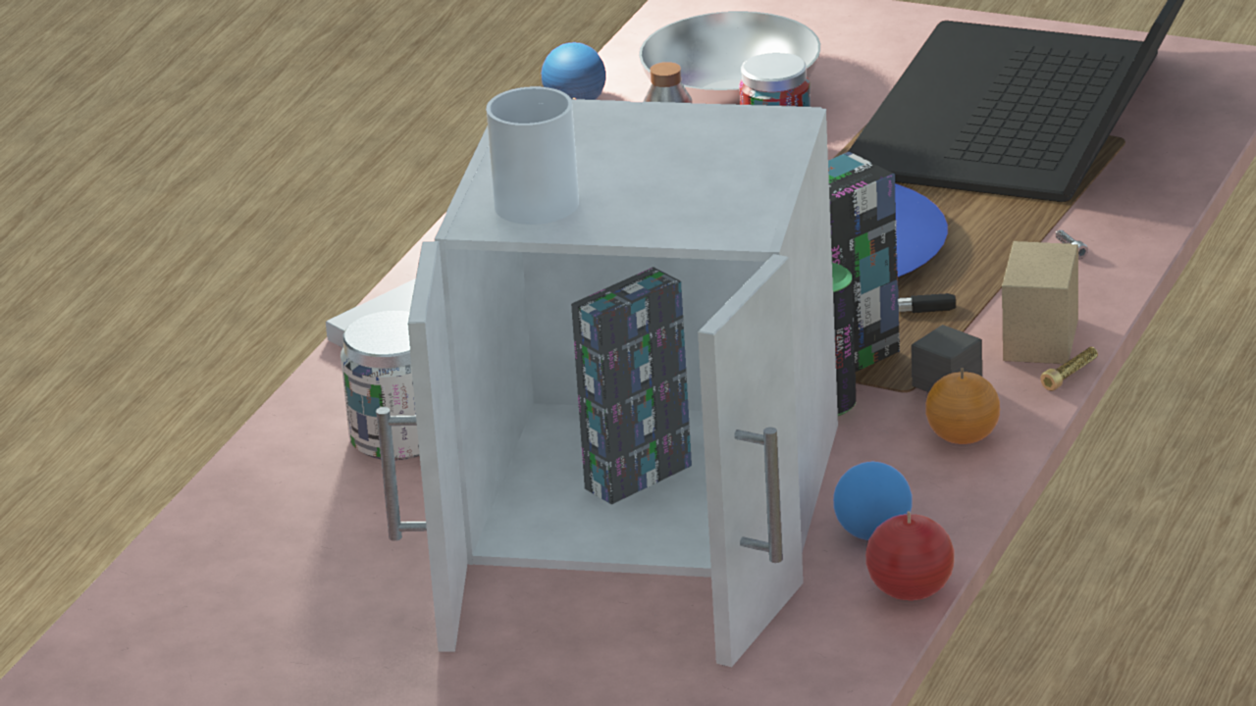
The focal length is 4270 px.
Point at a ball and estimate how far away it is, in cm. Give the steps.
Position in the image: (870, 497)
Edge pixels: (838, 518), (902, 474)
Span in the image = sqrt((902 - 838)^2 + (518 - 474)^2) = 78 px
Physical span ≈ 6.5 cm
Depth = focal length * physical span / span in the image = 4270 * 6.5 / 78 = 355.8 cm
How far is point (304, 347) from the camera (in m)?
5.628
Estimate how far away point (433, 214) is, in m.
5.939
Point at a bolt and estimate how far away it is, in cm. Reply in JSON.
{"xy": [1067, 369], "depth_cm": 382.0}
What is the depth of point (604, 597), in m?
3.559
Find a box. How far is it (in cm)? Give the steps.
Position in the image: (632, 384)
Edge pixels: (625, 279), (640, 491)
Span in the image = sqrt((640 - 625)^2 + (491 - 279)^2) = 213 px
Physical span ≈ 19.2 cm
Depth = focal length * physical span / span in the image = 4270 * 19.2 / 213 = 384.9 cm
